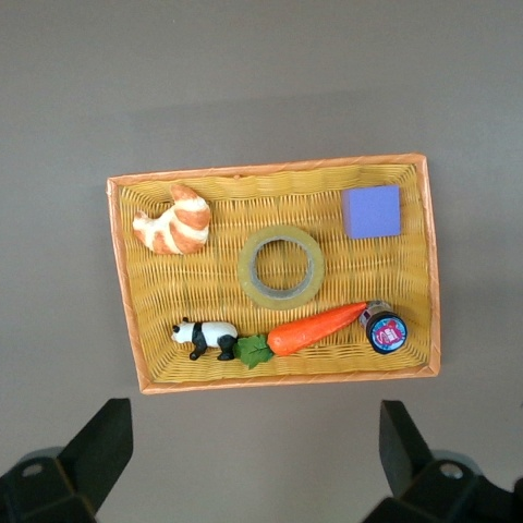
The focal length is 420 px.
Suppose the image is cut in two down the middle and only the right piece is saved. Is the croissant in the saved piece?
no
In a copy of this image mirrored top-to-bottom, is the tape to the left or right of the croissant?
right
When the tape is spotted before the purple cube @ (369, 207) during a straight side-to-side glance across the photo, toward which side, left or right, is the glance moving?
right
